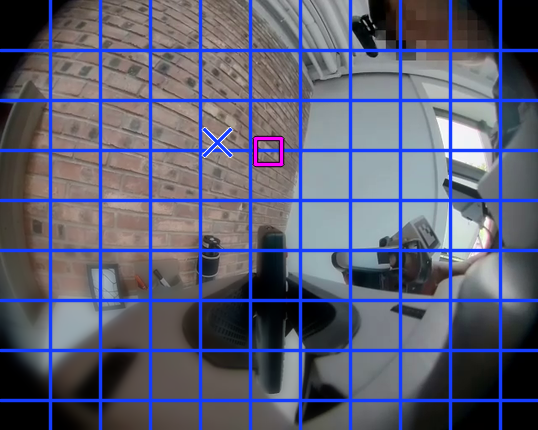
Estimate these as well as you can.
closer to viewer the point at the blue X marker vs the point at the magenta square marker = the point at the blue X marker
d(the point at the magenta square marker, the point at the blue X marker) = 324 mm
